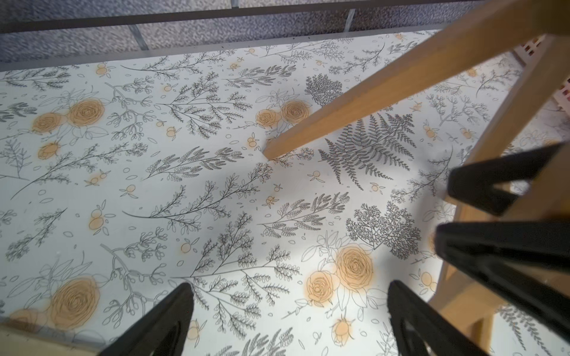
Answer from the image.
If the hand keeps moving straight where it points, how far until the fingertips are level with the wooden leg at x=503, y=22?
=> about 0.035 m
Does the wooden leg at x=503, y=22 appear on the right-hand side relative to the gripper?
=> yes
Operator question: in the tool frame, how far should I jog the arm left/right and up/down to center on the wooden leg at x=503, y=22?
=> 0.086 m to the right, then 0.103 m up
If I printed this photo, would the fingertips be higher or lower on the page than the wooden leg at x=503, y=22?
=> lower
